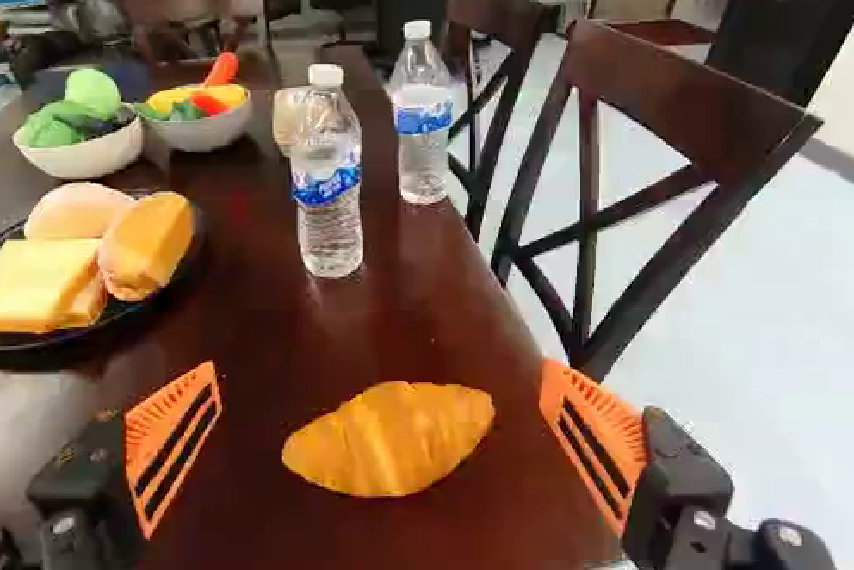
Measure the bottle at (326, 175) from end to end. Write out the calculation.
True size ~ 19.2 cm
Opposite edges: (324, 64), (328, 276)
Apparent size = sqrt((328 - 324)**2 + (276 - 64)**2) = 212 px
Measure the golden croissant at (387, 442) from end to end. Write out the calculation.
True size ~ 13.0 cm
Opposite edges: (311, 481), (486, 393)
Apparent size = sqrt((486 - 311)**2 + (481 - 393)**2) = 196 px
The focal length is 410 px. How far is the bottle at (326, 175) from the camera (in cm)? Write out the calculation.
Depth = focal length * true size / apparent size = 410 * 19.2 / 212 = 37.1 cm
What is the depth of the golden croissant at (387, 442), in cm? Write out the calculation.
Depth = focal length * true size / apparent size = 410 * 13.0 / 196 = 27.2 cm
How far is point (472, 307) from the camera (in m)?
0.392
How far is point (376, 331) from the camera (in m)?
0.373
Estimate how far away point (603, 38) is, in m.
0.575
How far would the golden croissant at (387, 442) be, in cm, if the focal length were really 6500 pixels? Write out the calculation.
Depth = focal length * true size / apparent size = 6500 * 13.0 / 196 = 431.1 cm
